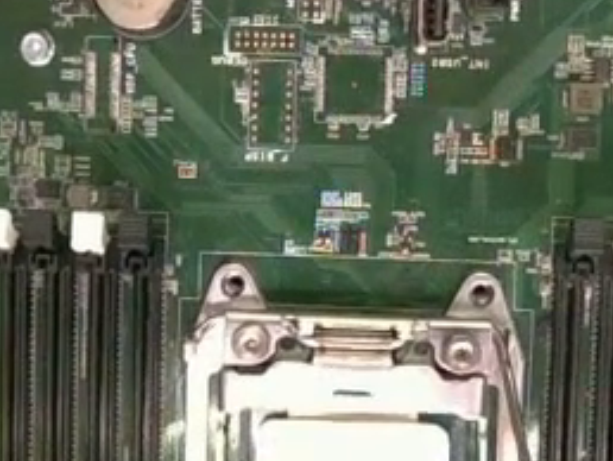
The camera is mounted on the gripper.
In this image, the depth of the green motherboard at 269,13 is roughly 210 mm.
The estimated distance from the surface at 485,260 to the green motherboard at 269,13 is 74 mm.
Looking through the camera, the surface at 357,188 is about 212 mm away.
In camera coordinates, the surface at 255,343 has a depth of 210 mm.
distance from the thin dark metal cpu cover at 350,348 to the surface at 279,257 is roughly 26 mm
The surface at 174,184 has a depth from the camera of 214 mm.
A string stretched from the surface at 148,305 to the surface at 255,343 would measure 26 mm.
The thin dark metal cpu cover at 350,348 appears at a camera distance of 209 mm.
